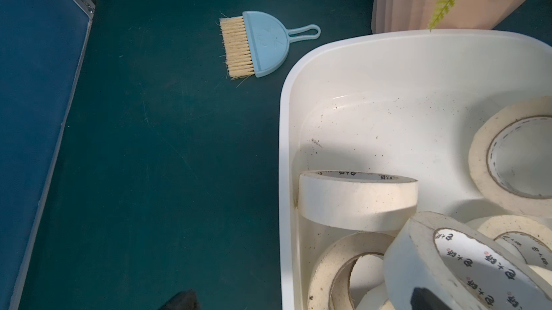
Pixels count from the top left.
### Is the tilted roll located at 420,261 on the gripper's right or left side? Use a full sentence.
From the hand's current position, the tilted roll located at 420,261 is to the right.

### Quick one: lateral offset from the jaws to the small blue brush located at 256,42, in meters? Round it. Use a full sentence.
Lining my fingers up with the small blue brush located at 256,42 takes a sideways move of 0.08 meters left.

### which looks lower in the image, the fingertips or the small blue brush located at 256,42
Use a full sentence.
In the image, the fingertips appear lower than the small blue brush located at 256,42.

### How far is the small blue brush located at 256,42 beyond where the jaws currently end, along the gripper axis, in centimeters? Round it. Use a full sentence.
The fingertips would draw level with the small blue brush located at 256,42 after a forward move of 32 centimeters.

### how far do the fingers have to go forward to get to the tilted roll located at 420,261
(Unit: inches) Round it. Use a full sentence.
Along the tool axis, the tilted roll located at 420,261 sits beyond the tool tip by 1 inch.

